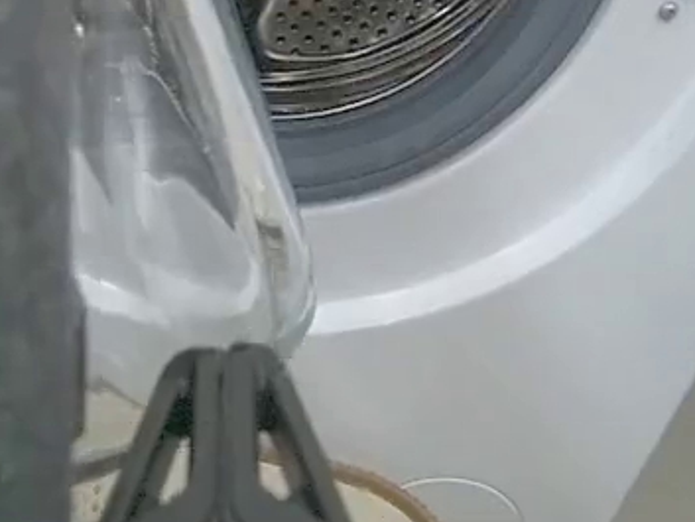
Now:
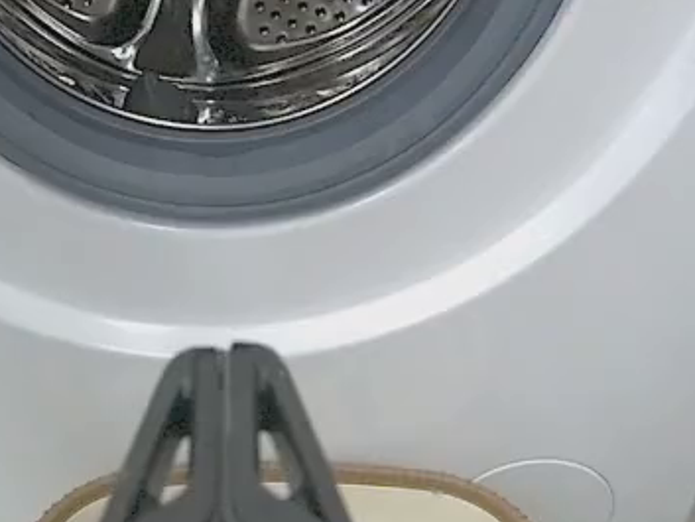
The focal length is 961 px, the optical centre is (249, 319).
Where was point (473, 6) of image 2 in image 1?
[484, 46]
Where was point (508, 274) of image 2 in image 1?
[468, 297]
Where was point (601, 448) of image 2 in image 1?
[520, 479]
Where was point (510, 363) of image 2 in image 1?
[453, 382]
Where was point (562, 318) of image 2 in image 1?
[508, 348]
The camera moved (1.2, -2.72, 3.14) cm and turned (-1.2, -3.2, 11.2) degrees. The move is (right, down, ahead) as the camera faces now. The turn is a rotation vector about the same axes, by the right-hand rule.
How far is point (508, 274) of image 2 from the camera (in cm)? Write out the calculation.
Match in image 1: (468, 297)
Lens distortion: small
Corrected for the turn = (468, 297) rotated by (1.2, 3.2, -11.2) degrees = (515, 228)
Disparity in y = 228 - 274 = -46 px
Pixels from centre = 228 - 319 = -91 px
Depth = (focal length * move down - pixels from centre * move ahead) / disparity = (961 * (-2.72) - (-91) * 3.14) / (-46) = (-2613.92 - (-285.74)) / (-46) = -2328.18 / (-46) = 50.6 cm
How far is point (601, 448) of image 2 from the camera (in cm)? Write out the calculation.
Match in image 1: (520, 479)
Lens distortion: small
Corrected for the turn = (520, 479) rotated by (1.2, 3.2, -11.2) degrees = (602, 399)
Disparity in y = 399 - 448 = -49 px
Pixels from centre = 399 - 319 = 80 px
Depth = (focal length * move down - pixels from centre * move ahead) / disparity = (961 * (-2.72) - 80 * 3.14) / (-49) = (-2613.92 - 251.2) / (-49) = -2865.12 / (-49) = 58.5 cm
